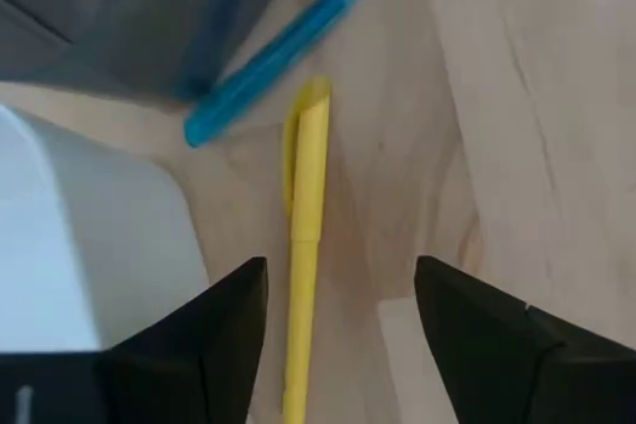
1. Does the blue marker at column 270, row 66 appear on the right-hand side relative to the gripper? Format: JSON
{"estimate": false}
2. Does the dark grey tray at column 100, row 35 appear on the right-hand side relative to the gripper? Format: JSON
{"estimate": false}
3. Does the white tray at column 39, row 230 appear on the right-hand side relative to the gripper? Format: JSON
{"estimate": false}
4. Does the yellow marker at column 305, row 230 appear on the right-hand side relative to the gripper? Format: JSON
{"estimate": false}
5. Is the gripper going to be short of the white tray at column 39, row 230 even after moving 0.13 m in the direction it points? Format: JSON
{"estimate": false}
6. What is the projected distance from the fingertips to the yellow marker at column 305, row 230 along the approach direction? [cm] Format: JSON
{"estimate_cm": 4.2}
